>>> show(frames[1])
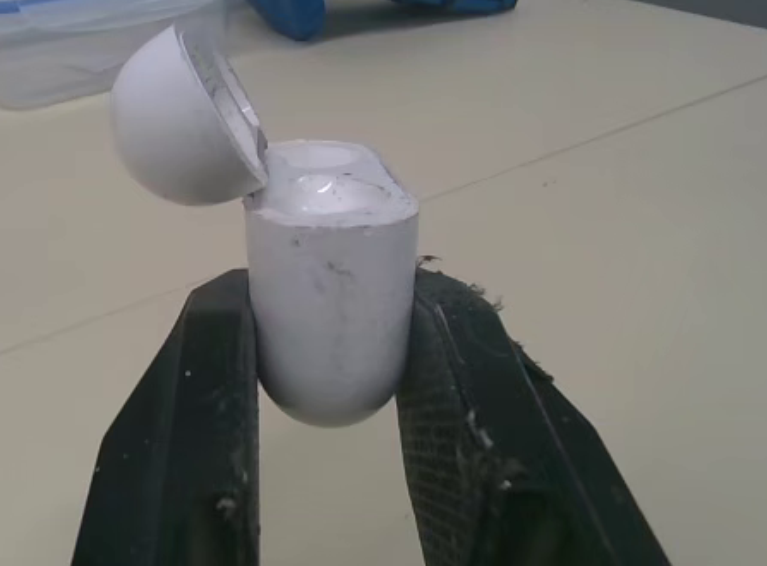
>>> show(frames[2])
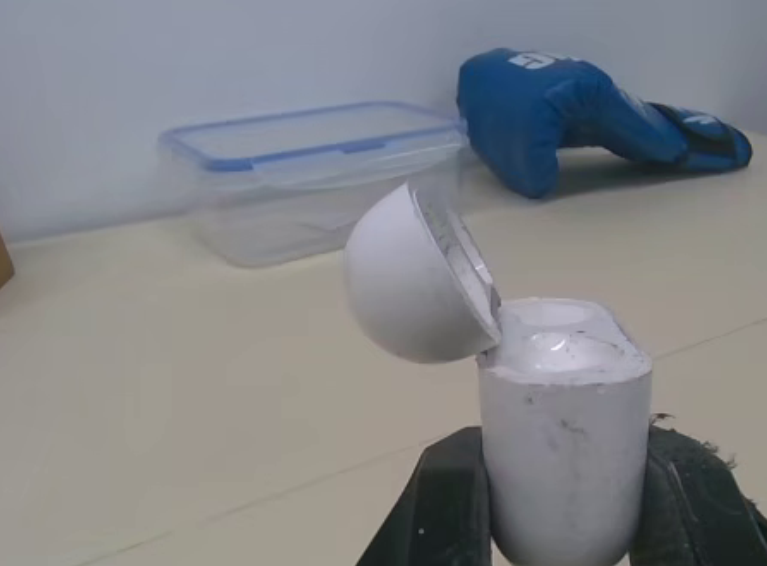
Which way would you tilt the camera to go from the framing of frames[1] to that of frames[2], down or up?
up
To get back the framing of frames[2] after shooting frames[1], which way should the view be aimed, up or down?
up
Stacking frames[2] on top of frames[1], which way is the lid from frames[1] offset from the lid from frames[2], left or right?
left
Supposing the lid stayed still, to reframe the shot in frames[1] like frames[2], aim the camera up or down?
up
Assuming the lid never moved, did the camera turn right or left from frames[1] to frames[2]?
left
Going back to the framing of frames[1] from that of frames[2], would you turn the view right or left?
right
